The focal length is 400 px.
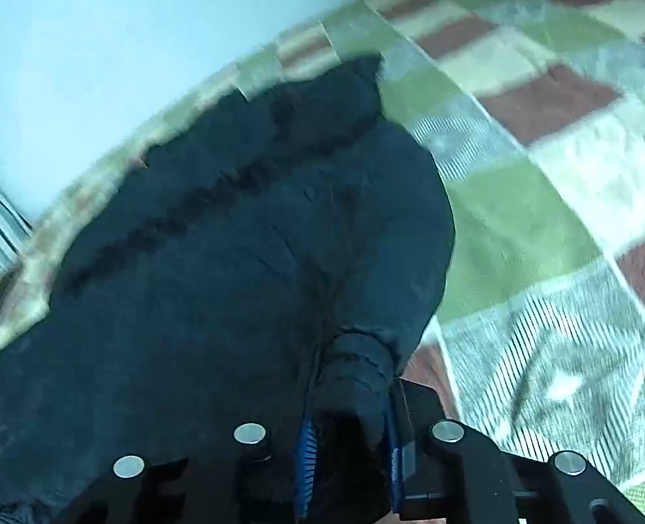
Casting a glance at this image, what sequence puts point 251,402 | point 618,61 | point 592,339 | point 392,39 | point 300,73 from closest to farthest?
point 592,339, point 251,402, point 618,61, point 392,39, point 300,73

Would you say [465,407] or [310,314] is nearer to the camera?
[465,407]

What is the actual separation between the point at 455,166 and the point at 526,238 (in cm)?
9.3

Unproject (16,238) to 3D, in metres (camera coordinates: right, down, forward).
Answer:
(-1.092, -0.078, 1.114)

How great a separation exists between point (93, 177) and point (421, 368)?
103.8 cm

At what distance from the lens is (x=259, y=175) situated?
375mm

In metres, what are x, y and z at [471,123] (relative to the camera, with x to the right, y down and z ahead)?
(0.121, -0.114, 0.300)

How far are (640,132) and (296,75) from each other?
51.0 cm

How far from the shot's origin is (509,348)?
0.566 feet

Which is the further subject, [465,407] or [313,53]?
[313,53]

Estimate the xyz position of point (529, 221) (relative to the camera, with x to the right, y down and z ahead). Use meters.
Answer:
(0.121, -0.024, 0.211)

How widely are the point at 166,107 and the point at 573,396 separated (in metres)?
1.052

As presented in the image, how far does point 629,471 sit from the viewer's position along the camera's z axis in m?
0.105

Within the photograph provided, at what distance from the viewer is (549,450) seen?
0.132 metres

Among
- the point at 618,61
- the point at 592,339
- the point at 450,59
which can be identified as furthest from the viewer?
the point at 450,59

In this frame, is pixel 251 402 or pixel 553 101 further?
pixel 553 101

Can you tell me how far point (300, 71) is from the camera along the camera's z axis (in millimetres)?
590

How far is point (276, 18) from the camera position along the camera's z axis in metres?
0.799

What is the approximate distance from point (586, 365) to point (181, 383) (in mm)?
236

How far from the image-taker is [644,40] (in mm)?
251

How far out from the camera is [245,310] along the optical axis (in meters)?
0.263

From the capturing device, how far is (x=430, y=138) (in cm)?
31.8

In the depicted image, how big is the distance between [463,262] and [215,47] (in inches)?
34.65
